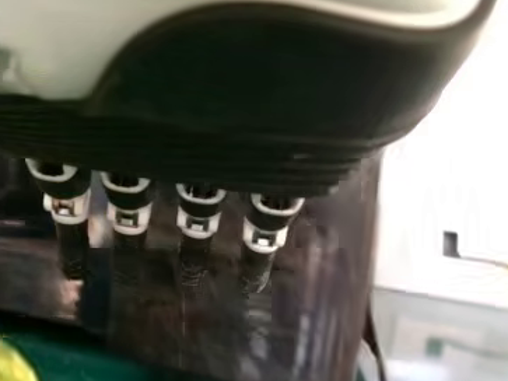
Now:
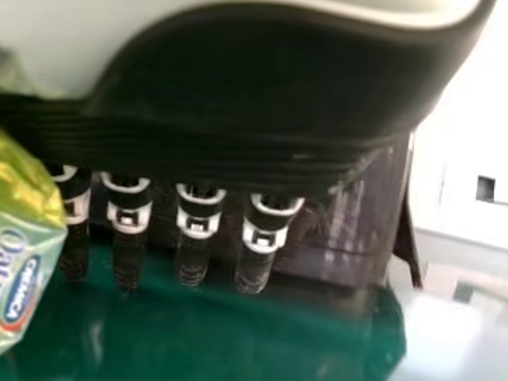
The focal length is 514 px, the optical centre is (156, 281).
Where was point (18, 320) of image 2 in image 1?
out of view
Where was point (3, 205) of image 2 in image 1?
out of view
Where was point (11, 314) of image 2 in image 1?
out of view
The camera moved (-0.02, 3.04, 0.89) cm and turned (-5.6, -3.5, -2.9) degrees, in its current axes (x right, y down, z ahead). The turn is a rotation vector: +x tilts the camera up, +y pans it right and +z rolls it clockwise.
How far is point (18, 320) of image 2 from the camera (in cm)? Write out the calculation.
In image 1: out of view, so can't triangulate
Depth by eye ~ 11.3 cm
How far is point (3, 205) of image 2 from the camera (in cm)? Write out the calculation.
In image 1: out of view, so can't triangulate
Depth by eye ~ 10.2 cm
